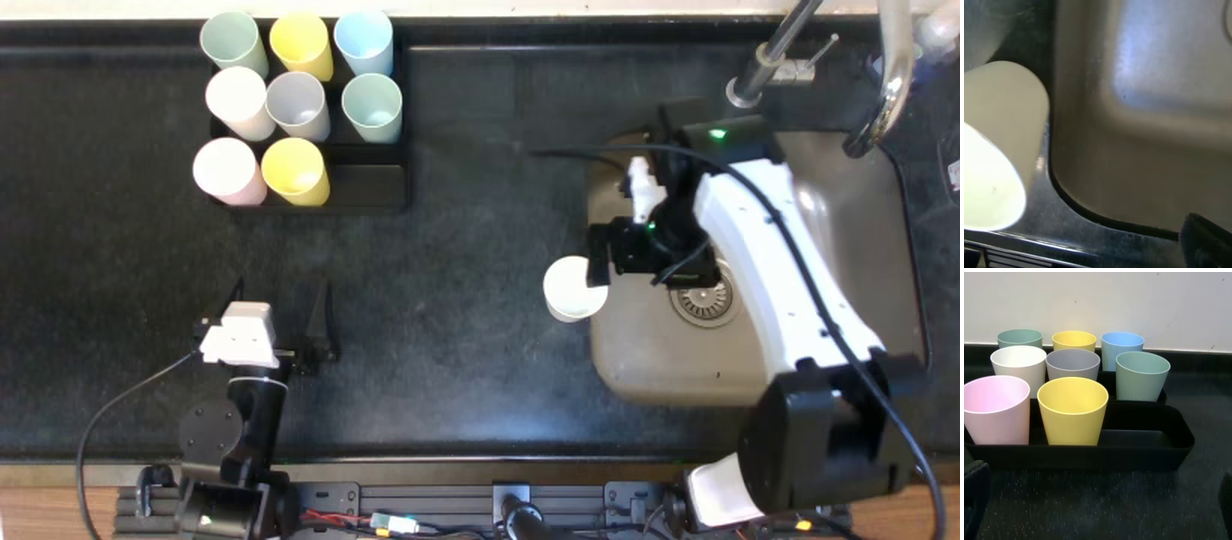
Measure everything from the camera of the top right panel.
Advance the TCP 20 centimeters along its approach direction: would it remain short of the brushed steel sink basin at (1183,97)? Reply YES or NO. NO
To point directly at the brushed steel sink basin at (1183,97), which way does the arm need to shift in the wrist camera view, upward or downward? up
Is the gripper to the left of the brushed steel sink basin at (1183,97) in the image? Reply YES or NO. YES
